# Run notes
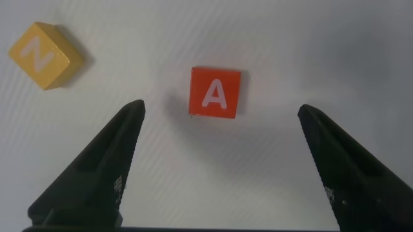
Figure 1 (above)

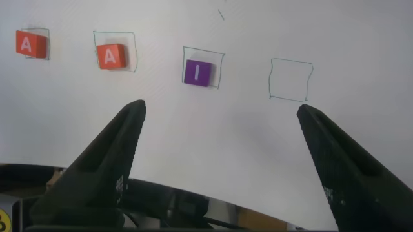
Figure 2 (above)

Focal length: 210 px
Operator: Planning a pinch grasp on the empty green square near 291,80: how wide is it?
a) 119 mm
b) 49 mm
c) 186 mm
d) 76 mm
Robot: b
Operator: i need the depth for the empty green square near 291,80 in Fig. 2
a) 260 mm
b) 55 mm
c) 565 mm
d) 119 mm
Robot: a
